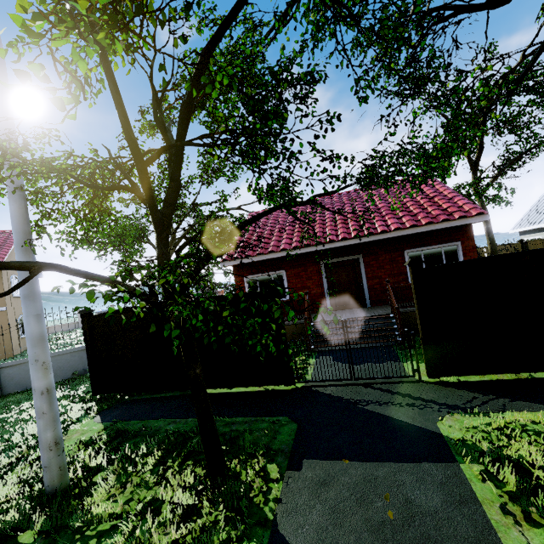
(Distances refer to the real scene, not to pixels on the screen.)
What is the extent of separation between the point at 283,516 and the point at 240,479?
911 millimetres

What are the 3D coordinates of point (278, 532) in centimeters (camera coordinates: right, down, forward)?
(7, 295, 308)

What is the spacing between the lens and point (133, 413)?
22.1ft

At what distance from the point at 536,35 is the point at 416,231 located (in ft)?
41.5

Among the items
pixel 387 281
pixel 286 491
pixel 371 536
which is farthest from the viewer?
pixel 387 281

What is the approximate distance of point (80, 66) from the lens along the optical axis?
2.25 metres

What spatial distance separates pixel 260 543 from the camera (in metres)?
2.97

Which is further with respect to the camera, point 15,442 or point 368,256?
point 368,256

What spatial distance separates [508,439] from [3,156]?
7.87m

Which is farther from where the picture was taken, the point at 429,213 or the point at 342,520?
the point at 429,213

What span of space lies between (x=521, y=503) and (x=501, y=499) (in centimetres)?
18

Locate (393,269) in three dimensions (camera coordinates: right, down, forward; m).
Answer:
(5.00, -0.09, 11.16)

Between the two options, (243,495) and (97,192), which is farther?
(97,192)

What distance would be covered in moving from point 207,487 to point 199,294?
10.8 feet

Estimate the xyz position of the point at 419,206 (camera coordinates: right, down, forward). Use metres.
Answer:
(6.22, -2.74, 11.48)

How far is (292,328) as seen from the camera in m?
10.3

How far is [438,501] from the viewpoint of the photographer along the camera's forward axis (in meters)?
3.12

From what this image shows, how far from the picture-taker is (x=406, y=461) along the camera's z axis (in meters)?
3.74

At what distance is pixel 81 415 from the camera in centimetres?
709

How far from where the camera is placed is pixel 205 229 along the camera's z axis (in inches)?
92.2

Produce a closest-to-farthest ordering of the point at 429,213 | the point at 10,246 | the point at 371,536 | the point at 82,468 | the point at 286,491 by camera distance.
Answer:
the point at 371,536, the point at 286,491, the point at 82,468, the point at 429,213, the point at 10,246

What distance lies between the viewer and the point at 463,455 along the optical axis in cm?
371

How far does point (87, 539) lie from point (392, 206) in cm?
874
